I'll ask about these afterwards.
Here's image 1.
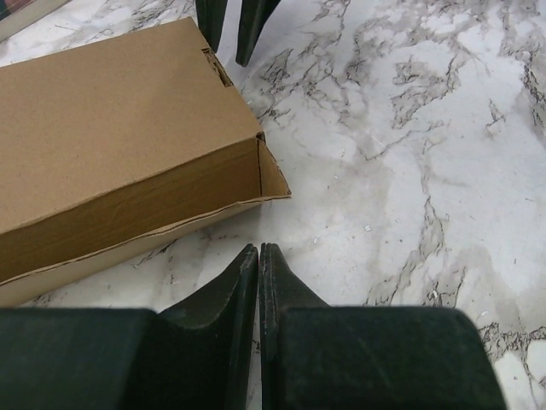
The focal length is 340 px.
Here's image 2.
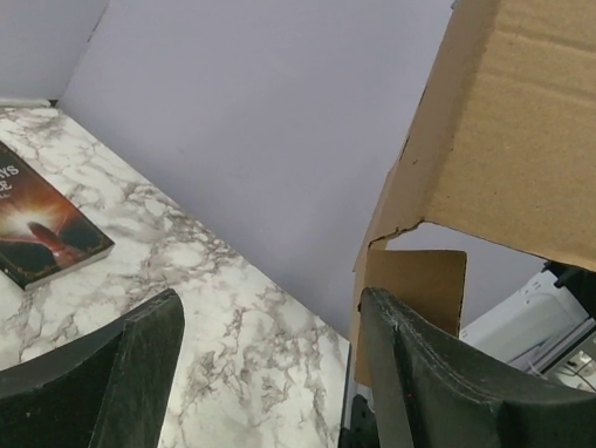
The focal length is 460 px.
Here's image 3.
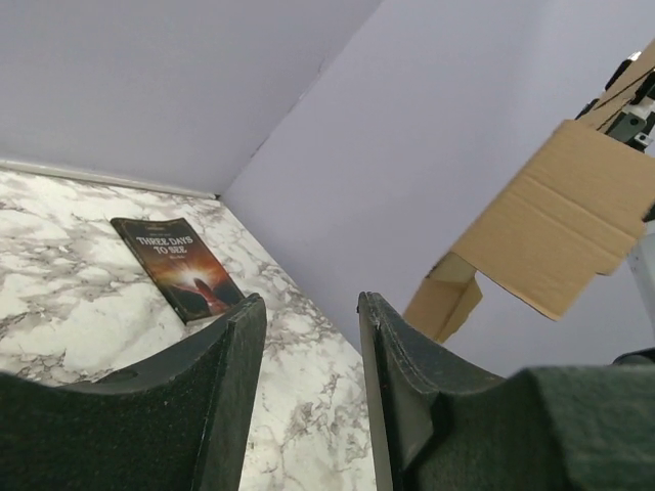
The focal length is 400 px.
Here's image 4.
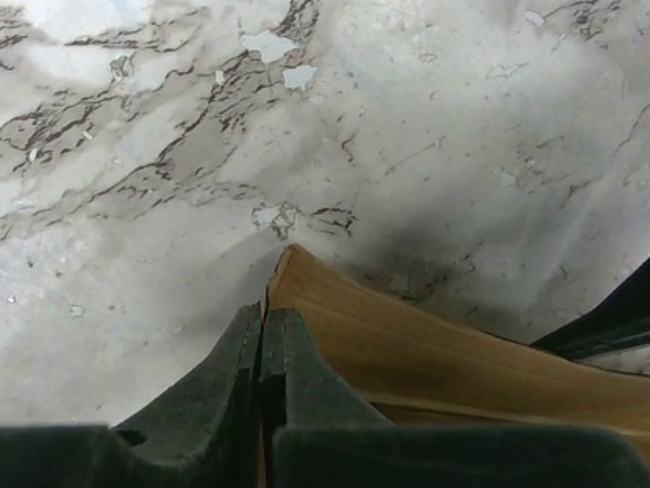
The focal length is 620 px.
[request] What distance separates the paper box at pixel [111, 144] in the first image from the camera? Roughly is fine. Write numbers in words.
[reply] thirteen centimetres
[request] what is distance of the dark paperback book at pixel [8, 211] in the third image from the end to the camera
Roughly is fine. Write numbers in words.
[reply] fifty-two centimetres
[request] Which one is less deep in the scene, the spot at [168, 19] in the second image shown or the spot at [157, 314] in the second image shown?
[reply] the spot at [157, 314] in the second image shown
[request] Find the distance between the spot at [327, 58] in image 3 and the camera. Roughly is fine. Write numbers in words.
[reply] ninety-four centimetres
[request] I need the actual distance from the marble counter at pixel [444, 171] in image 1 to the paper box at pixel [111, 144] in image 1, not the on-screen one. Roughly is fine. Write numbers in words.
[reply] seventeen centimetres
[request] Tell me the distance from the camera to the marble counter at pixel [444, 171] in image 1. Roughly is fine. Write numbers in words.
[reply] nineteen centimetres
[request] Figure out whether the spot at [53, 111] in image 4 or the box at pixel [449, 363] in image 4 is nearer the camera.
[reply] the spot at [53, 111] in image 4
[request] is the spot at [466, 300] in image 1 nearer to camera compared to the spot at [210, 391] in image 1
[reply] no
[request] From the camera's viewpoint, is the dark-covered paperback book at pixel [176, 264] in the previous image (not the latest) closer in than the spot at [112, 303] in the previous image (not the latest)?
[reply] no
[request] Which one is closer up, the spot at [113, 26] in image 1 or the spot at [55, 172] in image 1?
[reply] the spot at [55, 172] in image 1
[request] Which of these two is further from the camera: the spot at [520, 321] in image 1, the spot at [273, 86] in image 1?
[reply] the spot at [273, 86] in image 1
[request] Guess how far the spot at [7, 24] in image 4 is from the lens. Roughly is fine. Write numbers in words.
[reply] fourteen centimetres
